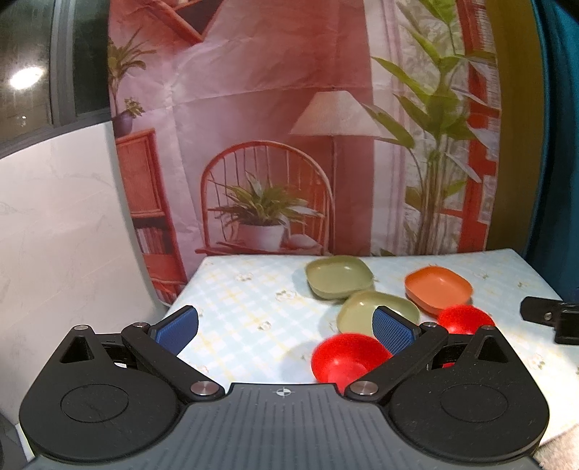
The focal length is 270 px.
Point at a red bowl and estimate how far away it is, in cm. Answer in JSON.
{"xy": [459, 319], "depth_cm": 41.2}
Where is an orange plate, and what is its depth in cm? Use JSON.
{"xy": [433, 287], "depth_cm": 54.1}
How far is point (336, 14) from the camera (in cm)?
50.0
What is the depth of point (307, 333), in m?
0.479
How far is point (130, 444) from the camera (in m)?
0.036
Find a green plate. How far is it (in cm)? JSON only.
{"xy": [334, 276], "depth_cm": 62.9}
